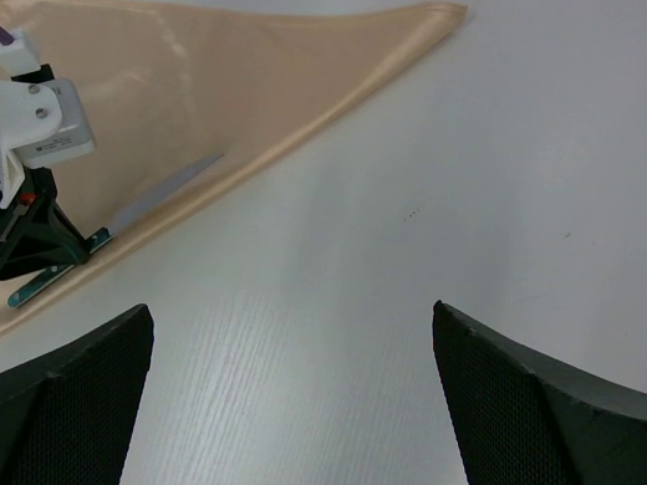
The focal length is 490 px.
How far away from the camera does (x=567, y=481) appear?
0.255ft

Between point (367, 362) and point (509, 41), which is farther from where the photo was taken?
point (509, 41)

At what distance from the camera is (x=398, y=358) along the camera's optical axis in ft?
1.135

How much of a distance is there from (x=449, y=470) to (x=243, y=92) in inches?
13.13

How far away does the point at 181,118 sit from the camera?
0.426 m

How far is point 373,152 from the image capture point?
1.260 ft

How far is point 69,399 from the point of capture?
9.2 centimetres

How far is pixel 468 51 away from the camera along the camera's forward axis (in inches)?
15.23

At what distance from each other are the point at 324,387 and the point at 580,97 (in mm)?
281

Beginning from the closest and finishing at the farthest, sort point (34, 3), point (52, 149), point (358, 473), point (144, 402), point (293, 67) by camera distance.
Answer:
point (52, 149) → point (358, 473) → point (144, 402) → point (293, 67) → point (34, 3)

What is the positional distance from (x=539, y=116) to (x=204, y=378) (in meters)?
0.319

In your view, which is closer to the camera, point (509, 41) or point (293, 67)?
point (509, 41)

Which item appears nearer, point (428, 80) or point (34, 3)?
point (428, 80)

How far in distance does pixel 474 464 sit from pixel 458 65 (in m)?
0.337

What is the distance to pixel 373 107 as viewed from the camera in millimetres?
392

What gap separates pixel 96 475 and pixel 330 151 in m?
0.318

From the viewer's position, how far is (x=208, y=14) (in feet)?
1.460

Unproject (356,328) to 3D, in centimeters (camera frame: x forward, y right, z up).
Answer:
(35.6, 2.4, -6.3)

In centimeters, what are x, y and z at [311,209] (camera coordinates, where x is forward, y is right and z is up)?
(38.4, -1.0, 2.6)

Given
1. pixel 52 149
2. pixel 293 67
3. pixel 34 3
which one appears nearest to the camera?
pixel 52 149

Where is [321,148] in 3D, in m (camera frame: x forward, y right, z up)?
(0.393, -0.002, 0.076)

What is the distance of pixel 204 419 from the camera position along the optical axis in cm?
36.2

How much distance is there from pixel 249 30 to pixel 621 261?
348 mm
